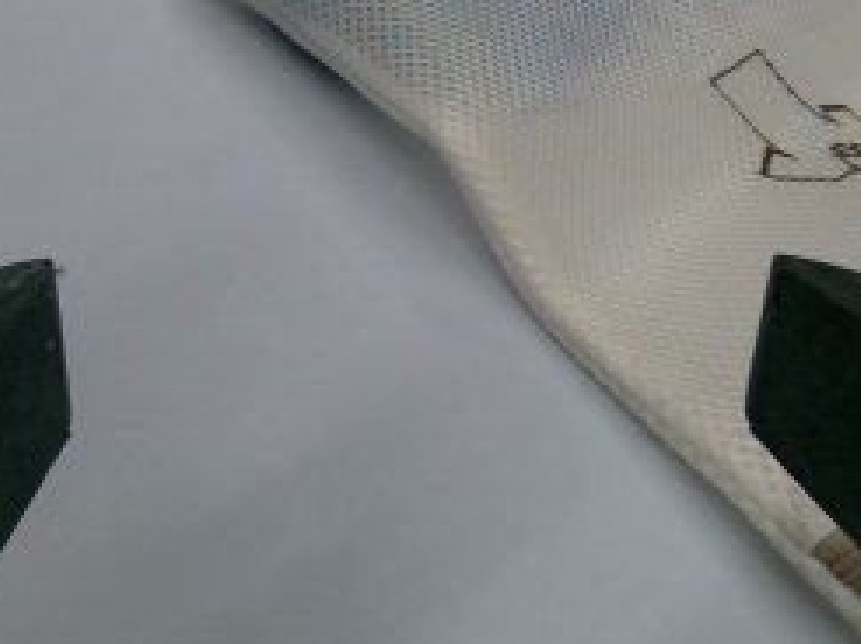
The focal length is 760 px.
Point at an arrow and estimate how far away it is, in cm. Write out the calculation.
Position in the image: (824, 145)
Edges: (711, 80), (855, 172)
Apparent span = √((855 - 711)² + (172 - 80)²) = 171 px
Actual span ≈ 5.8 cm
Distance from the camera = focal length × actual span / apparent span = 760 × 5.8 / 171 = 25.8 cm
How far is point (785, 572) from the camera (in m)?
0.167
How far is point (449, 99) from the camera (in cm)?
22.1
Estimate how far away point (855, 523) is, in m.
0.079
